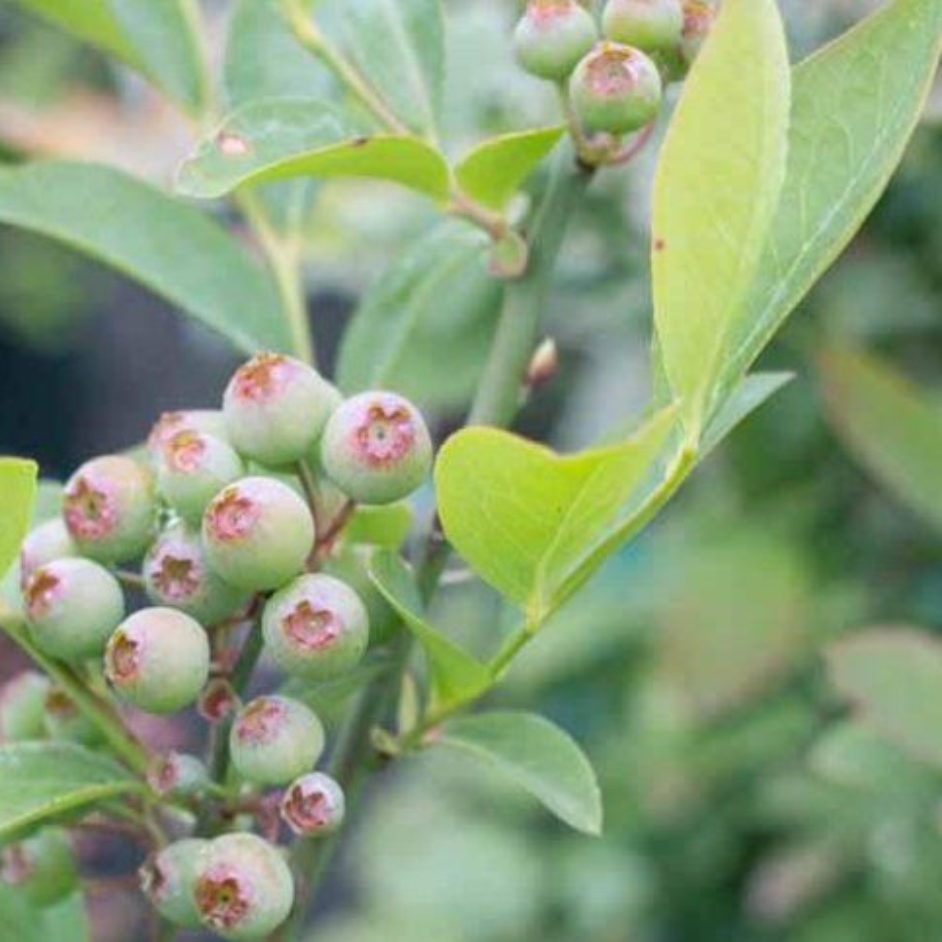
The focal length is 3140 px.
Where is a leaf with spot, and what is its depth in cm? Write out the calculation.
Position in the image: (307, 151)
Edges: (196, 149), (439, 155)
Size in pixels = sqrt((439 - 196)^2 + (155 - 149)^2) = 243 px
Real size ≈ 2.3 cm
Distance from the camera = focal length * real size / size in pixels = 3140 * 2.3 / 243 = 29.7 cm
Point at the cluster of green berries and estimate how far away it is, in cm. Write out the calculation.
Position in the image: (211, 588)
Edges: (170, 915), (270, 353)
Size in pixels = sqrt((270 - 170)^2 + (915 - 353)^2) = 571 px
Real size ≈ 5.2 cm
Distance from the camera = focal length * real size / size in pixels = 3140 * 5.2 / 571 = 28.6 cm
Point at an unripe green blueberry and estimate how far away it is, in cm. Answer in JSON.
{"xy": [275, 408], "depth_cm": 28.4}
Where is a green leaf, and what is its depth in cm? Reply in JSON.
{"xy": [718, 188], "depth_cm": 25.8}
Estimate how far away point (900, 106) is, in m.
0.272
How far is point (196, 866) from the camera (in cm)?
28.6
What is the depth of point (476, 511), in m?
0.275
